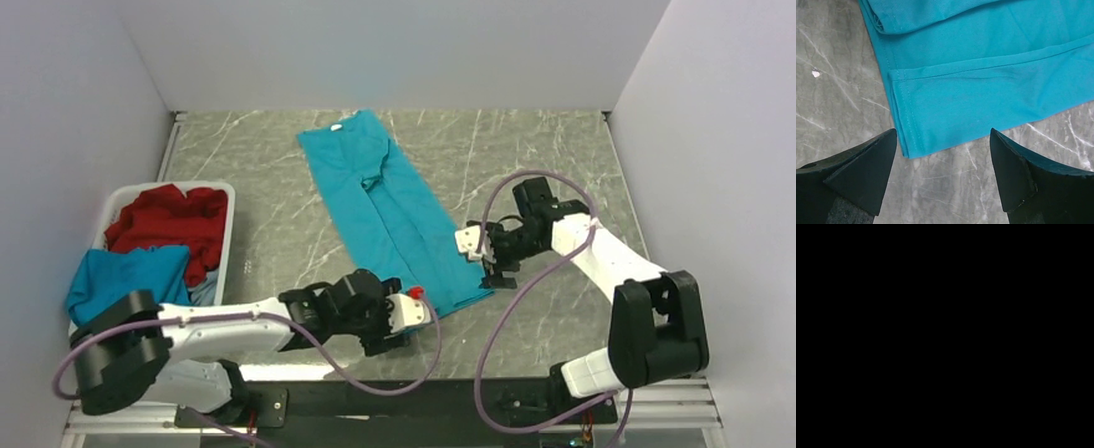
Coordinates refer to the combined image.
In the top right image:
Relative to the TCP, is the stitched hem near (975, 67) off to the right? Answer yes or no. yes
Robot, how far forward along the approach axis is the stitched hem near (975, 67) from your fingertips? 3.6 inches
